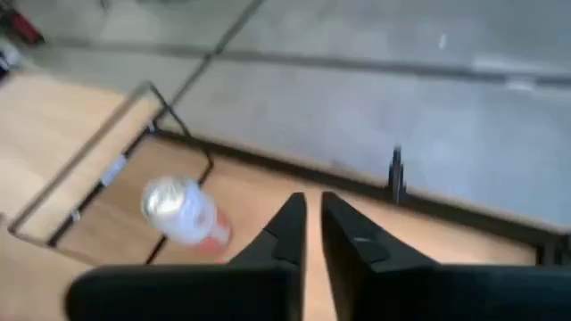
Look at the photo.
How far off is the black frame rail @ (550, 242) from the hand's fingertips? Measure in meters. Approximately 0.326 meters
